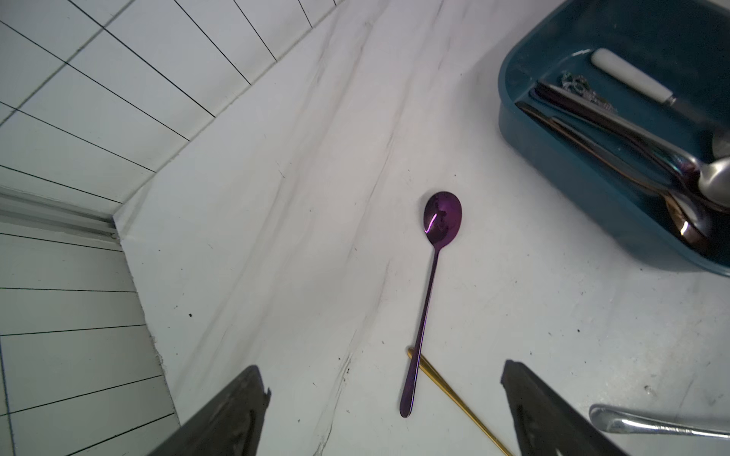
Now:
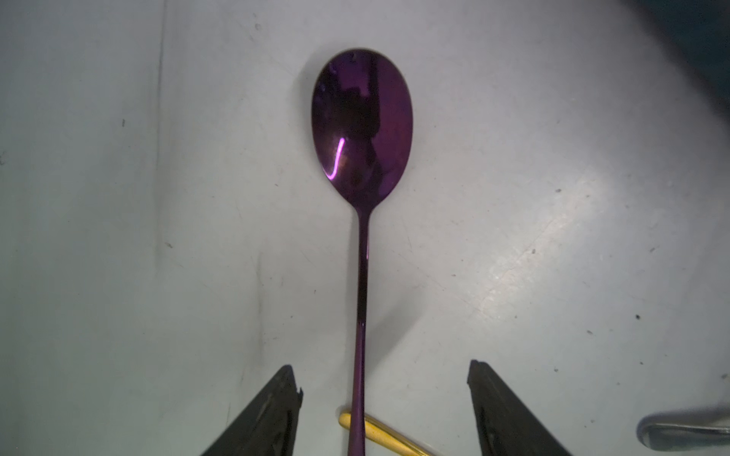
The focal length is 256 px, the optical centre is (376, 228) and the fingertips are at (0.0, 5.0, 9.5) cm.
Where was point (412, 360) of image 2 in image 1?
[449, 327]
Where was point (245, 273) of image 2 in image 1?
[381, 266]
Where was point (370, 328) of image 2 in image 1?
[431, 303]
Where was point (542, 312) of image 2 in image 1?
[521, 315]
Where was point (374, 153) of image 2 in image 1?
[445, 222]
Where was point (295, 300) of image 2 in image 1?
[399, 282]
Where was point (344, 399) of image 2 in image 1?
[411, 342]
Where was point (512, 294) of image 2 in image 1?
[504, 301]
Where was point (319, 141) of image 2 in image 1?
[425, 219]
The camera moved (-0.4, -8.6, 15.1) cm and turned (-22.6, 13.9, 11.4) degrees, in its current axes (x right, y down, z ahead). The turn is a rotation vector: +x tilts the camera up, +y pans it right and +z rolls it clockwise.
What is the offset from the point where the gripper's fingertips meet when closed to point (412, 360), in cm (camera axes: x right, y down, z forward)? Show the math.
Match in image 1: (449, 327)
Lens distortion: small
With the camera's turn undone = (449, 327) rotated by (22.6, -13.9, -11.4) degrees = (389, 211)
Parallax in y = 211 − 360 = -149 px
Pixels from centre = 211 − 228 = -17 px
Depth = (focal length × move down − pixels from centre × move ahead) / parallax = (256 × (-8.6) − (-17) × 15.1) / (-149) = (-2201.6 − (-256.7)) / (-149) = -1944.9 / (-149) = 13.1 cm
Right of the camera ≈ 1.8 cm
Down from the camera ≈ 6.3 cm
Offset = (right, down, depth) − fingertips = (1.8, 6.3, 13.1) − (0.0, 5.0, 9.5) = (1.8, 1.3, 3.6) cm
Between the fingers? no
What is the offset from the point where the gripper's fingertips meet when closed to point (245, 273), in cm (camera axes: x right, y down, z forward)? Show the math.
Match in image 1: (381, 266)
Lens distortion: small
With the camera's turn undone = (381, 266) rotated by (22.6, -13.9, -11.4) degrees = (314, 168)
Parallax in y = 168 − 273 = -105 px
Pixels from centre = 168 − 228 = -60 px
Depth = (focal length × move down − pixels from centre × move ahead) / parallax = (256 × (-8.6) − (-60) × 15.1) / (-105) = (-2201.6 − (-906)) / (-105) = -1295.6 / (-105) = 12.3 cm
Right of the camera ≈ -6.3 cm
Down from the camera ≈ 2.0 cm
Offset = (right, down, depth) − fingertips = (-6.3, 2.0, 12.3) − (0.0, 5.0, 9.5) = (-6.3, -3.0, 2.8) cm
Between the fingers? no
